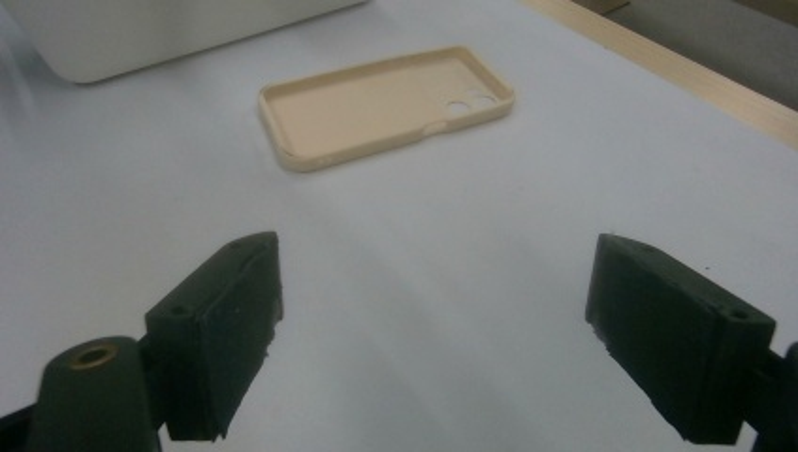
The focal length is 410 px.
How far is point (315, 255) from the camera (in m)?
0.211
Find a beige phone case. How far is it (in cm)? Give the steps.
Position in the image: (341, 115)
Opposite edges: (269, 133), (501, 81)
Size in pixels = √((501 − 269)² + (133 − 81)²) = 238 px
Physical size ≈ 17.0 cm
Distance from the camera = focal length × physical size / size in pixels = 410 × 17.0 / 238 = 29.3 cm
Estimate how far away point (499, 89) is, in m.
0.298
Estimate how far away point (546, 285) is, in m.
0.208
